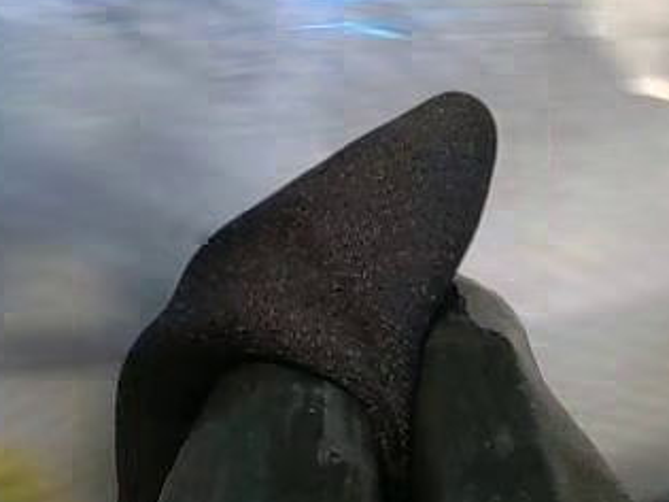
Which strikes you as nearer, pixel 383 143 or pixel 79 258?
pixel 383 143

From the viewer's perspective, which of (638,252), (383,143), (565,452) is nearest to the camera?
(565,452)

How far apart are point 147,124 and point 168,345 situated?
0.436ft

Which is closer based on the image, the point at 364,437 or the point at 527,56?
the point at 364,437

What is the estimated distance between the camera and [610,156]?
24.7cm

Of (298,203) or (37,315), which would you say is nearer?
(298,203)

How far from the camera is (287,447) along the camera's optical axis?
64 mm

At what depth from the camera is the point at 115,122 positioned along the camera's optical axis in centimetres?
19.8

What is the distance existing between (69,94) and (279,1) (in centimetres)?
5.4

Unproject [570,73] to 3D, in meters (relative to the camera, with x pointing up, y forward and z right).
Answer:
(0.047, 0.232, 0.063)

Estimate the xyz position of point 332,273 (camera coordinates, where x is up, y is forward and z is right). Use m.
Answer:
(-0.002, 0.078, 0.000)

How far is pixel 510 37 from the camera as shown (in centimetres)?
22.3

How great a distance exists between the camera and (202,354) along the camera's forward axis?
75 millimetres

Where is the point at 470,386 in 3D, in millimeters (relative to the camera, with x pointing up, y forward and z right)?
(-11, 70, 11)

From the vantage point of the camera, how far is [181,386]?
0.253ft

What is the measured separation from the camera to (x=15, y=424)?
0.23m

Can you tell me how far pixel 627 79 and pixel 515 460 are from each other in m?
0.20

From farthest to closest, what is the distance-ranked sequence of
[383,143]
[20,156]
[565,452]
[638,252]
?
[638,252] → [20,156] → [383,143] → [565,452]

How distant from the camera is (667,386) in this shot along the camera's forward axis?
1.054ft

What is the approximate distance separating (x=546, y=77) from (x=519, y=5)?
0.02m

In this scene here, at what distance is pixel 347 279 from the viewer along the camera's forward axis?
78mm

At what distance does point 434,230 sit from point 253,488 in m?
0.04

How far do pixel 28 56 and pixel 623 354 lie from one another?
0.705 ft
